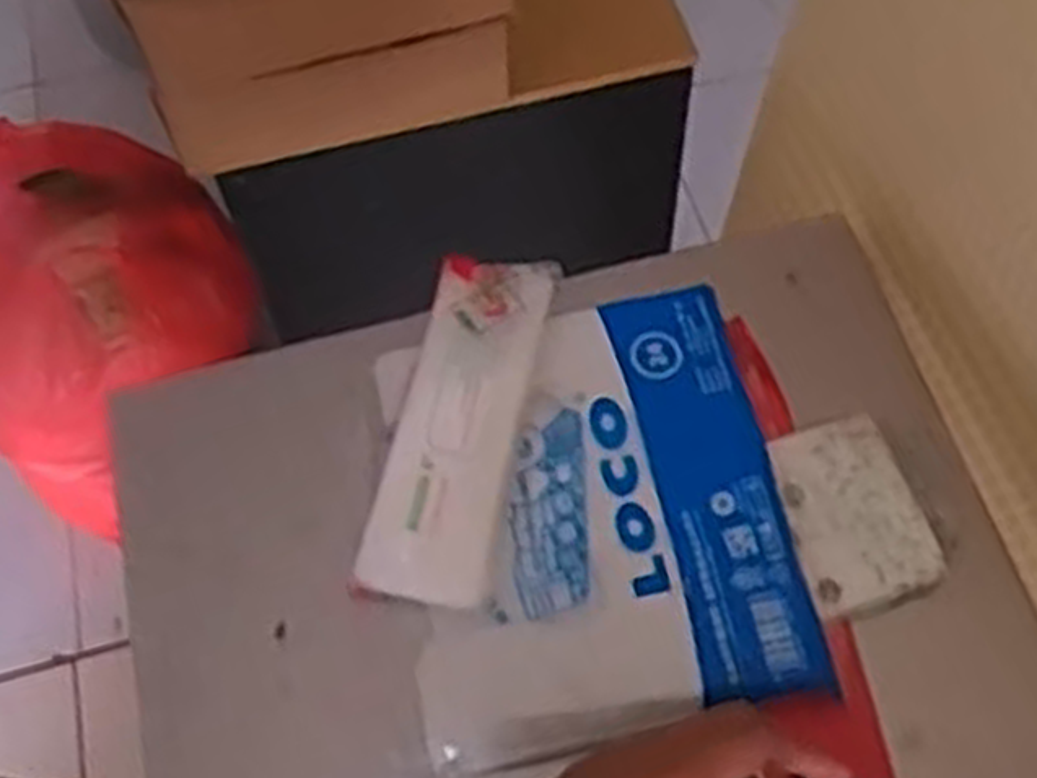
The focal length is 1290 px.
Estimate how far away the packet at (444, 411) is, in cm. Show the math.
Edges: (490, 264), (415, 603)
Physical size ≈ 20.6 cm
Size in the image = √((490 − 415)² + (603 − 264)²) = 347 px
Distance from the camera = focal length × physical size ÷ size in the image = 1290 × 20.6 ÷ 347 = 76.6 cm
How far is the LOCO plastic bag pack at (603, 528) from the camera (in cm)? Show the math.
Edges: (554, 316), (645, 725)
Physical size ≈ 24.1 cm
Size in the image = √((645 − 554)² + (725 − 316)²) = 419 px
Distance from the camera = focal length × physical size ÷ size in the image = 1290 × 24.1 ÷ 419 = 74.2 cm
